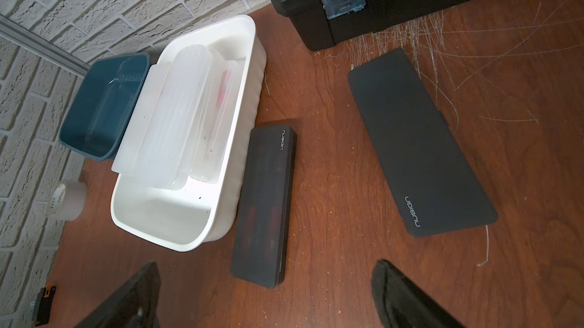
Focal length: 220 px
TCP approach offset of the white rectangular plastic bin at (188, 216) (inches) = 9
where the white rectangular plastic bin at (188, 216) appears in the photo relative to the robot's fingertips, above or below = above
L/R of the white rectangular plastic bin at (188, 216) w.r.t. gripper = left
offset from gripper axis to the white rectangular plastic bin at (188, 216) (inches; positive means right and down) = -5, 7
